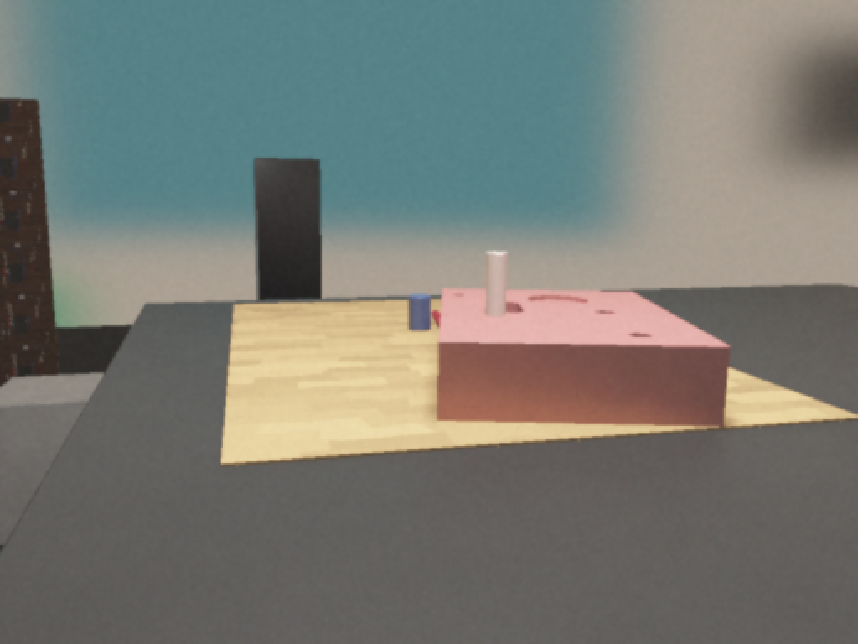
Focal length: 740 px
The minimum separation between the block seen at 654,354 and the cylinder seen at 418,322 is 4.4 centimeters.
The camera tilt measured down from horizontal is 10 deg.
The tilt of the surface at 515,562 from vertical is 90 deg.
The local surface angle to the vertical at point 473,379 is 0 deg.
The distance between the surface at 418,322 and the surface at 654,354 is 26.8 centimeters.
